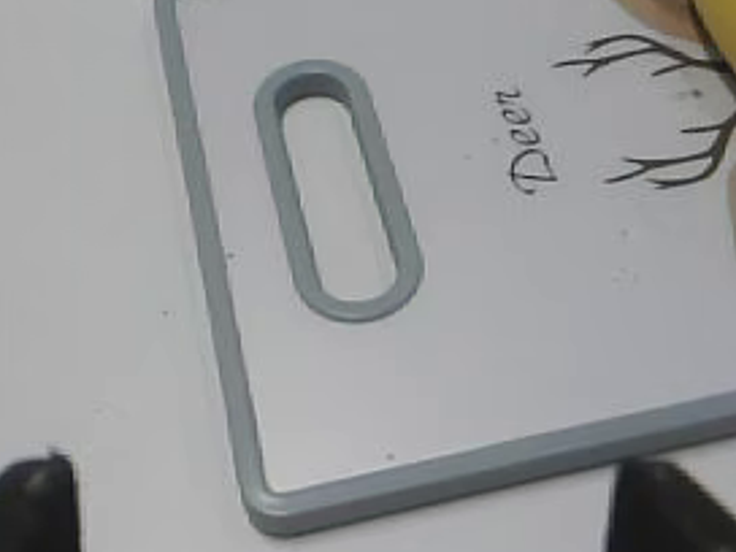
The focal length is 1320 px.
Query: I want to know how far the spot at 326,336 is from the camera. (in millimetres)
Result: 393 millimetres
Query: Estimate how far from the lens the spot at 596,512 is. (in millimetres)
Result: 366 millimetres
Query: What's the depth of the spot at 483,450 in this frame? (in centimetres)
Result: 37.0 centimetres
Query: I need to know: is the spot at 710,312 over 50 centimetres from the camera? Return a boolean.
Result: False
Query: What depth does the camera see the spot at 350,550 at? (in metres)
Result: 0.360 metres
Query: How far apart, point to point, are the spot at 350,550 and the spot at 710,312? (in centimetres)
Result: 12.6 centimetres
